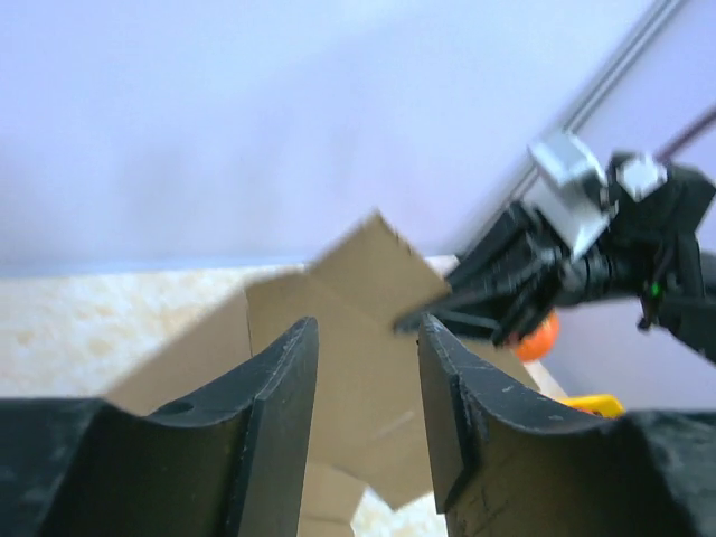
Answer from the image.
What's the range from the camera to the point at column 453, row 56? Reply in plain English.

The point at column 453, row 56 has a depth from the camera of 62.9 cm.

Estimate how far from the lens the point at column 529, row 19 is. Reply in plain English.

From the viewpoint of this photo, the point at column 529, row 19 is 65.0 cm away.

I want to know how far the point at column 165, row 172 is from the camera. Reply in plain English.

The point at column 165, row 172 sits 54.1 cm from the camera.

